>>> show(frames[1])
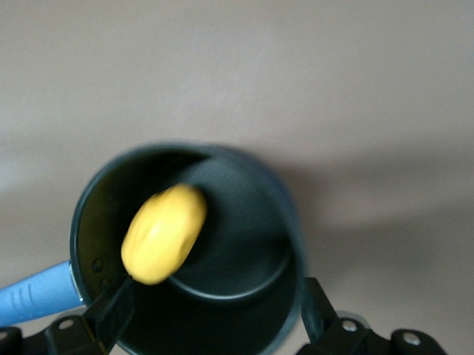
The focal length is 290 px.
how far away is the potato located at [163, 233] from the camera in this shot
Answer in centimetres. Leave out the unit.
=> 20.5
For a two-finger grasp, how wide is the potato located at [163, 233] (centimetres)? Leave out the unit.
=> 5.0
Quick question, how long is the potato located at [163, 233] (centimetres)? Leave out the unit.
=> 8.1
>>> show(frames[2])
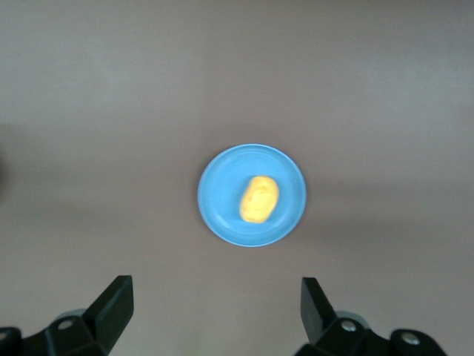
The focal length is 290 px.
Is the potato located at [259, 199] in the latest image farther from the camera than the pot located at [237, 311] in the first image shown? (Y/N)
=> Y
